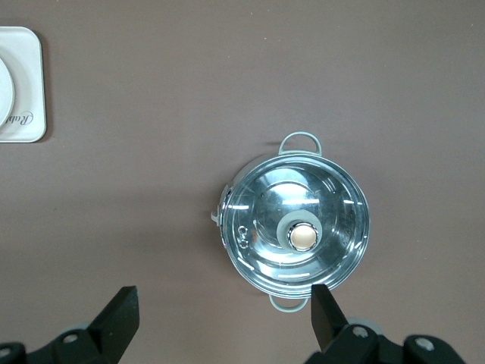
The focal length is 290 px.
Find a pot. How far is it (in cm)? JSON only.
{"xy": [292, 215], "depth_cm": 46.3}
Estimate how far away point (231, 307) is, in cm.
62.6
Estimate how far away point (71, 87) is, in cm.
58.2
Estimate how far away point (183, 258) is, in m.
0.61
